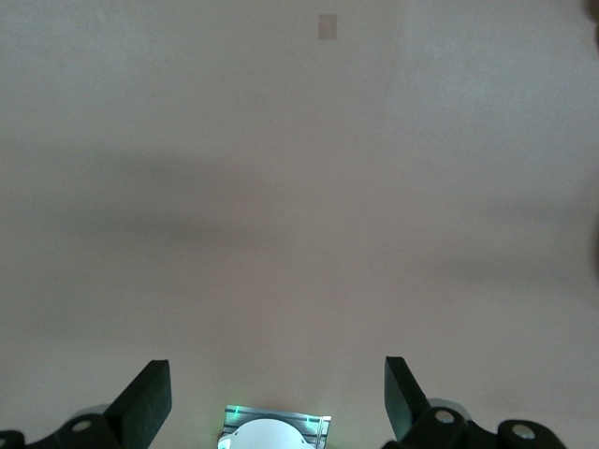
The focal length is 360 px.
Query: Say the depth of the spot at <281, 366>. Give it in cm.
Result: 63.8
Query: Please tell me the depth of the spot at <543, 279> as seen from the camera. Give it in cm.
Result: 57.3
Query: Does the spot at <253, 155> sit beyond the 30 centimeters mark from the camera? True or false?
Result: true
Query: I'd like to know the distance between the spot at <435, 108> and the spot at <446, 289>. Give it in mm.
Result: 283
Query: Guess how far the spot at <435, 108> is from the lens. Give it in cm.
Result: 49.6
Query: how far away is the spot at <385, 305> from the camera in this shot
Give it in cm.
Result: 59.4
